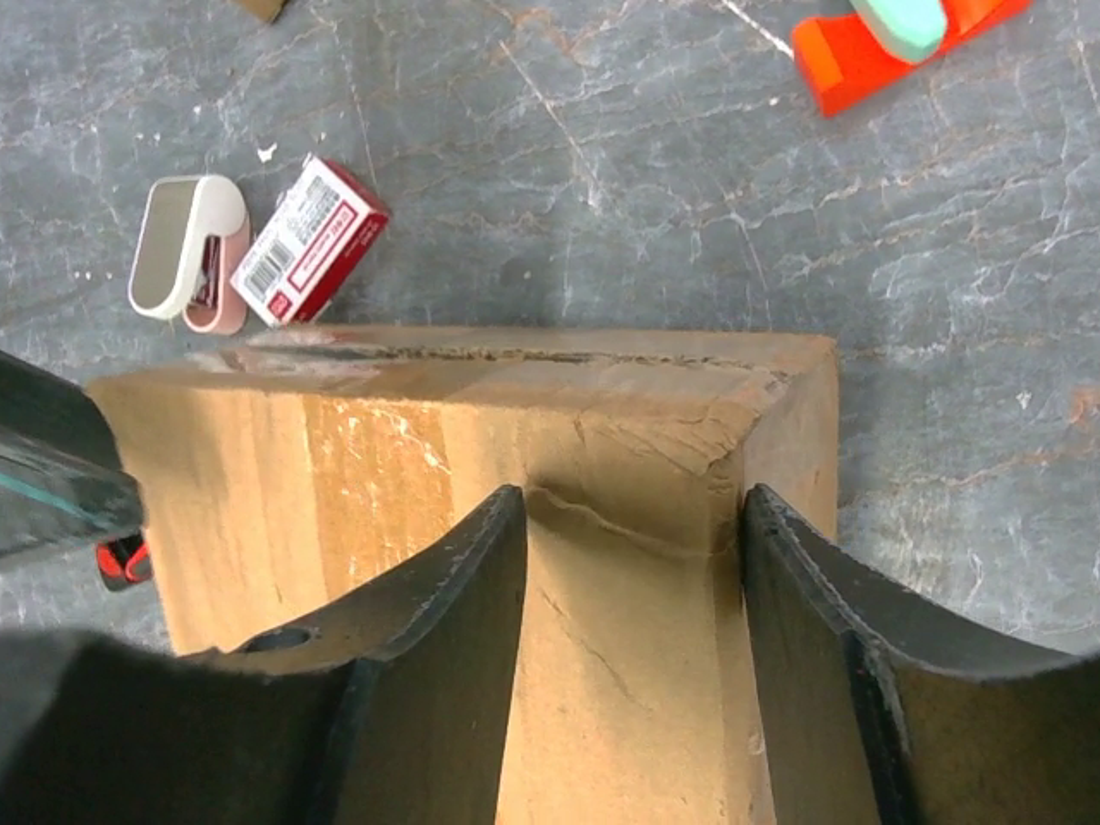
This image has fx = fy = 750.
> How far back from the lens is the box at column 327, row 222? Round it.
0.31 metres
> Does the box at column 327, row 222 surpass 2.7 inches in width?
No
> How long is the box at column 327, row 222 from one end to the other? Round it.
0.07 metres
